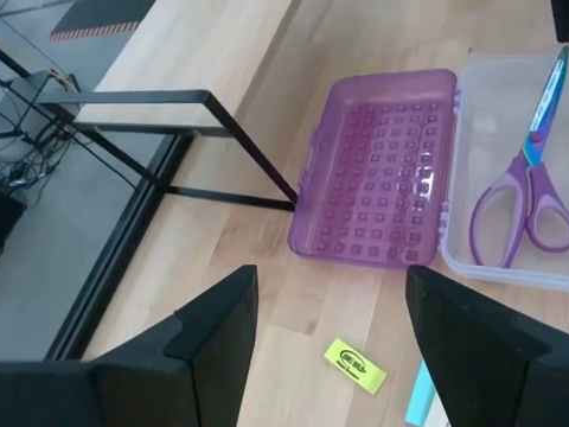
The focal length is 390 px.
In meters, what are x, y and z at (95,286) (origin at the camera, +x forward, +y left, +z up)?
(0.445, 0.216, -0.083)

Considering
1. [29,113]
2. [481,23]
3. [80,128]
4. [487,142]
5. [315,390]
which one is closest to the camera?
[315,390]

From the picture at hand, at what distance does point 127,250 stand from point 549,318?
426 millimetres

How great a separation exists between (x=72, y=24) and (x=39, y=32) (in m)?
0.40

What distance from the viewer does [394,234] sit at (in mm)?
343

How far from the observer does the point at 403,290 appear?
1.050 ft

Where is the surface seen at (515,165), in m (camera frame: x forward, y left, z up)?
(0.307, -0.190, 0.040)

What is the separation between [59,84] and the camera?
2584 millimetres

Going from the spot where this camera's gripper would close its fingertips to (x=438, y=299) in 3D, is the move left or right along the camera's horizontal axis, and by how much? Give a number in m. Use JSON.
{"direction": "right", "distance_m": 0.020}

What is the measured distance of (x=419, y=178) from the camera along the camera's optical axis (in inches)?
14.13

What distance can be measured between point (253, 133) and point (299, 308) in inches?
9.42

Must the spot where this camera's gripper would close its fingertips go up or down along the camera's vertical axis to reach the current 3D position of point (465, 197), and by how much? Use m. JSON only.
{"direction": "up", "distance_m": 0.034}

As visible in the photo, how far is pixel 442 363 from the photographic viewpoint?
0.08m

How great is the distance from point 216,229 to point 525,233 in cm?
30.2

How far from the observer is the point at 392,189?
0.36 metres

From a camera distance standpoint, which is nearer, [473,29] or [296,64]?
[473,29]

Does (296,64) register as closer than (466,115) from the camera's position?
No

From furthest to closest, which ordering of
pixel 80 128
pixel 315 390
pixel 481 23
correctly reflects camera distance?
1. pixel 481 23
2. pixel 80 128
3. pixel 315 390

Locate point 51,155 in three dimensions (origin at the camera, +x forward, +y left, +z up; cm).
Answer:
(243.2, 144.8, 35.8)

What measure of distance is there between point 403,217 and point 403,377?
13.6cm

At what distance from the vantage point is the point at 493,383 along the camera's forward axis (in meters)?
0.07

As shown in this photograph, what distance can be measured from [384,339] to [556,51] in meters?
0.33

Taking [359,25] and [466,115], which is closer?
[466,115]

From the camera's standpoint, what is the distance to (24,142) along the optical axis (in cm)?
253.1

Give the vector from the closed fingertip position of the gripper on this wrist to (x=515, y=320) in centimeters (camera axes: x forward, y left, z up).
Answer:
(-4.0, -2.9, 0.0)

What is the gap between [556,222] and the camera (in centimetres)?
28.8

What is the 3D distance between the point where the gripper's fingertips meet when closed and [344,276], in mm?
244
